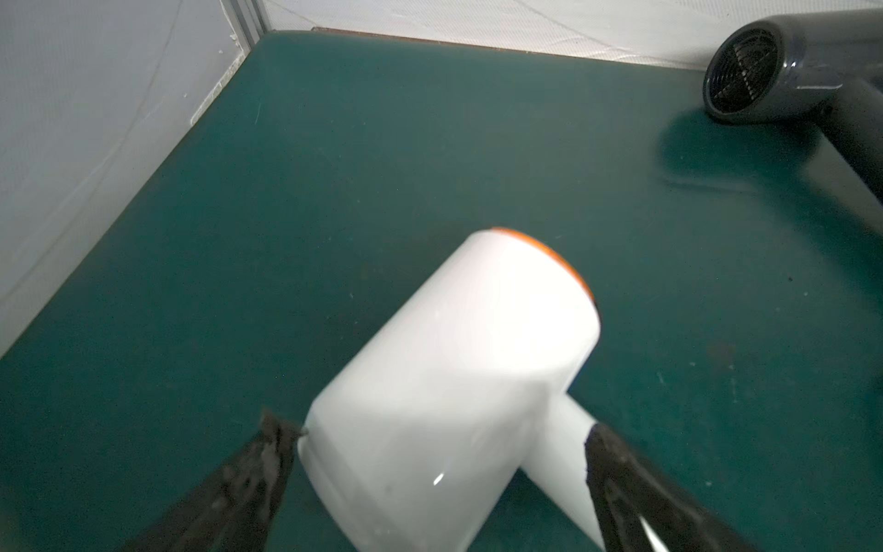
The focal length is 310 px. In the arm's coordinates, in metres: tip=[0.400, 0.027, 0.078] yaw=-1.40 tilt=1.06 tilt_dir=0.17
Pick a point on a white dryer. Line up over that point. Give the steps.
White dryer: pixel (453, 359)
Where the gripper would land: (436, 441)
Error right in the image ≈ 0.006 m
Error up in the image ≈ 0.021 m
Image right, in the arm's axes = (cos(yaw), sin(yaw)) = (cos(-1.40), sin(-1.40)) = (0.170, -0.985)
Image up, in the arm's axes = (-sin(yaw), cos(yaw)) = (0.985, 0.170)
Move = error right × image right + error up × image up = 0.006 × (0.170, -0.985) + 0.021 × (0.985, 0.170) = (0.022, -0.002) m
New position = tip + move = (0.400, 0.027) + (0.022, -0.002) = (0.422, 0.025) m
Length of the move = √(0.022² + (-0.002)²) = 0.022 m
Already lined up (within 0.02 m)? 0.022 ≥ 0.02, so no
